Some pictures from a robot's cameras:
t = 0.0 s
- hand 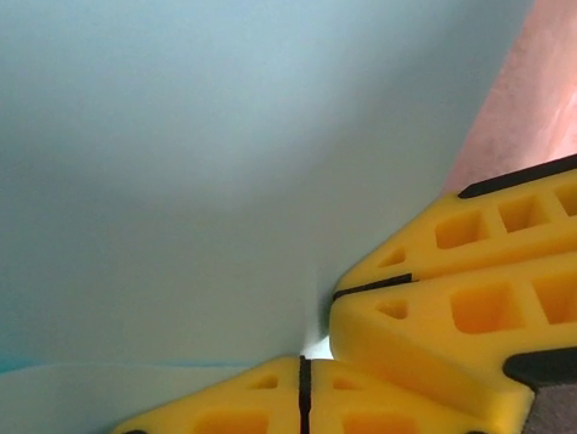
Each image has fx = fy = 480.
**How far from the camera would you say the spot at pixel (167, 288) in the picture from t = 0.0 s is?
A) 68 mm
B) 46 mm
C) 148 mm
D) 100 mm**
A

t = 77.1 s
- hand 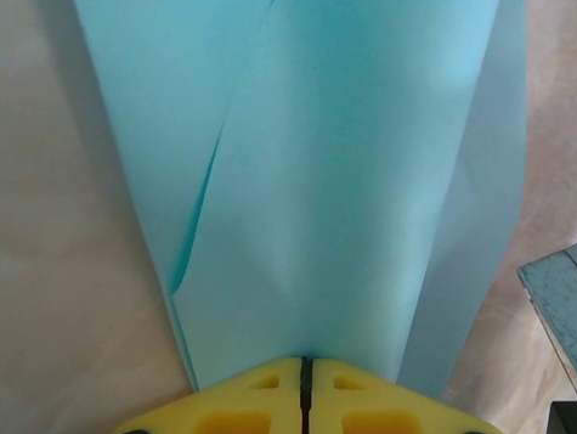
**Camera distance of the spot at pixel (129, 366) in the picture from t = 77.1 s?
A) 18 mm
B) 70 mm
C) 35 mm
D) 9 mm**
B

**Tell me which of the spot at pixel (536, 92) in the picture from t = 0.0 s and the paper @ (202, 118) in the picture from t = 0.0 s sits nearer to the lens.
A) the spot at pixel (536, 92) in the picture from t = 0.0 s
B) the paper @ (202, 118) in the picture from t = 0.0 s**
B

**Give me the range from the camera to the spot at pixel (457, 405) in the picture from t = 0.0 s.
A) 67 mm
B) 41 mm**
A

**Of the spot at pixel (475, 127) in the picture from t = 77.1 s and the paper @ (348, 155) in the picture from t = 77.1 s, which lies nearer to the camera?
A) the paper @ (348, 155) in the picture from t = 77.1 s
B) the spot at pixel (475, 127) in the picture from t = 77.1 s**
A

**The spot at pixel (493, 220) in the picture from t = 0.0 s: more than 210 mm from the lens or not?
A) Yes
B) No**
B

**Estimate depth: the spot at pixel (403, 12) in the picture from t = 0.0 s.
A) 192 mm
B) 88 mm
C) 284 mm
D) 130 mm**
B

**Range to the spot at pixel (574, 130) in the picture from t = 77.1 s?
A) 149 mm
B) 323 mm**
A

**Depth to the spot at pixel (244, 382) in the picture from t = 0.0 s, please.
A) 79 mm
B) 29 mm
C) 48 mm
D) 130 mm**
A

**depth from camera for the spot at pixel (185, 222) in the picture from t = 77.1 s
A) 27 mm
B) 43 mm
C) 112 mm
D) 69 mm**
D

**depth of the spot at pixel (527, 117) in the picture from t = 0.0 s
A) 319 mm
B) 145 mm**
B

